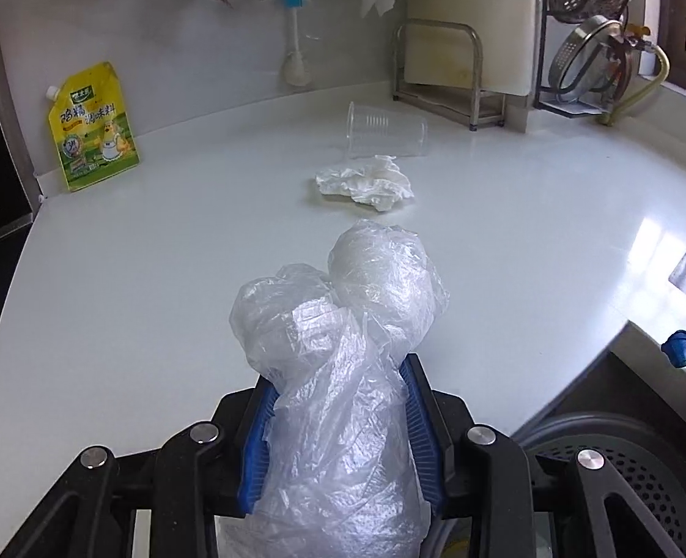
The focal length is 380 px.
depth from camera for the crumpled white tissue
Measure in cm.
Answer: approximately 35.7 cm
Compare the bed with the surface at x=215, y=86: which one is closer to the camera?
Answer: I can't see the bed here.
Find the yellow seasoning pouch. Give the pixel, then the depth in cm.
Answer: x=92, y=129, 43.7 cm
